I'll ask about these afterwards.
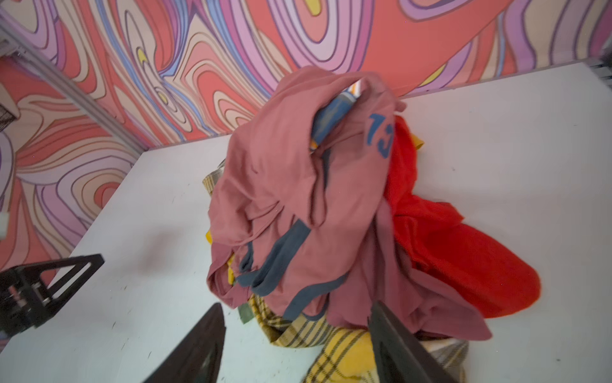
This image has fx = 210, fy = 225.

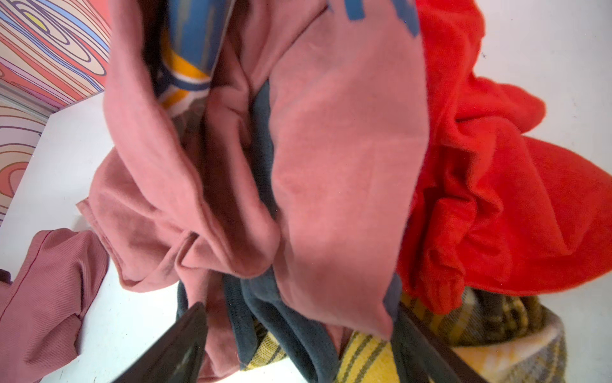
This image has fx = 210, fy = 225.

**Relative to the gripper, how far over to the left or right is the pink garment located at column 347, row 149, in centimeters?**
right: 2.0 centimetres

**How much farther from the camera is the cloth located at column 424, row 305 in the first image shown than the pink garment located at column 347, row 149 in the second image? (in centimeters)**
11.9 centimetres

